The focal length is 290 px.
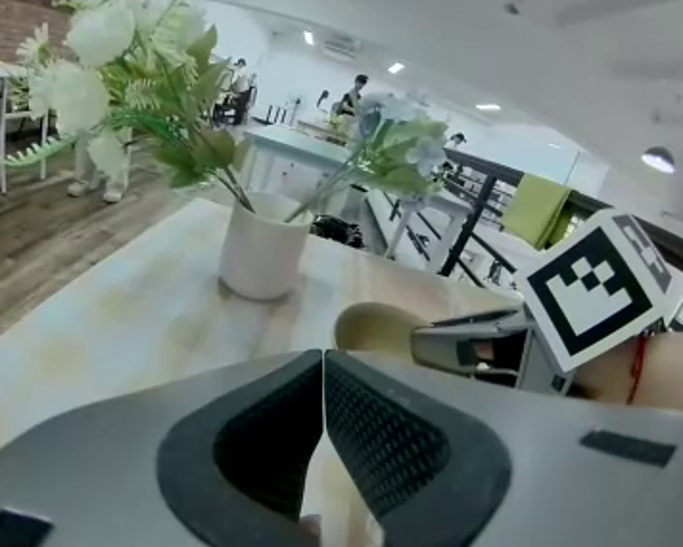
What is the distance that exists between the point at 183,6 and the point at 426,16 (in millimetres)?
4191

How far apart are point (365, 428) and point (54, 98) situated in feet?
0.64

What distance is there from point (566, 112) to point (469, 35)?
6.146ft

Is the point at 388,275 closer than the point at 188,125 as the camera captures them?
No

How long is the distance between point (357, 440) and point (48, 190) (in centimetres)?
235.2

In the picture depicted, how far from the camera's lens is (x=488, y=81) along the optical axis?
319.8cm

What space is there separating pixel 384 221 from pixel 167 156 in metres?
2.70

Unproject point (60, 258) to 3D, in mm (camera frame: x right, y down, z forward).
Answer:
(-1332, -9, 1037)

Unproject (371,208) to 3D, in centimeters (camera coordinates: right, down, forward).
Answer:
(35.8, -76.0, 334.4)

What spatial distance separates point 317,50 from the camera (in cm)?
419.8

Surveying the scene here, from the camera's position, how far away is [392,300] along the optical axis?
1.269ft

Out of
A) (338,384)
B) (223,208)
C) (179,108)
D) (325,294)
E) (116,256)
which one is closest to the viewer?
(338,384)

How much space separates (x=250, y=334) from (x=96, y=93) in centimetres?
21.0

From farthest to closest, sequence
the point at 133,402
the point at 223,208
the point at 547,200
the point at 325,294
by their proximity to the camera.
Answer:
the point at 547,200 → the point at 223,208 → the point at 325,294 → the point at 133,402

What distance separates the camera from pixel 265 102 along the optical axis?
190.00 inches

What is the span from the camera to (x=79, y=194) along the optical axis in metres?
1.46

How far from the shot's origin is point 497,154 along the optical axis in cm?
450.7

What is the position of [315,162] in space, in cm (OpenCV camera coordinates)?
(-11.3, -49.6, 122.2)

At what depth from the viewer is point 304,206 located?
28.9 centimetres

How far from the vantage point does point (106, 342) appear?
175 millimetres

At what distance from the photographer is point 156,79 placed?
0.379 feet

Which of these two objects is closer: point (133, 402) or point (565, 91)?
point (133, 402)

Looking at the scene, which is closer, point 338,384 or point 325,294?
point 338,384
